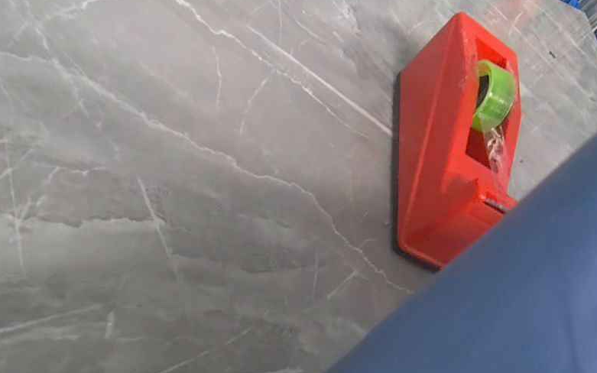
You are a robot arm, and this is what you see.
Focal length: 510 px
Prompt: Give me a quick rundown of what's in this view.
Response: A red tape dispenser with a green-cored roll of clear tape sits on a grey, marble-patterned surface with pale veins. A large, blurry blue shape covers the lower right corner and overlaps part of the view of the dispenser. There's also a bit of blue at the top right edge.

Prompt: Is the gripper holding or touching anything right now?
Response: Nothing that can be seen

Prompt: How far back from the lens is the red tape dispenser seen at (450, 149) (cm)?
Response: 31.9cm.

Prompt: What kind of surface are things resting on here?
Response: It's a grey, marble-look surface with white veins and streaks.

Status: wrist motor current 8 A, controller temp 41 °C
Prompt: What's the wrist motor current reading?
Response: 8 A

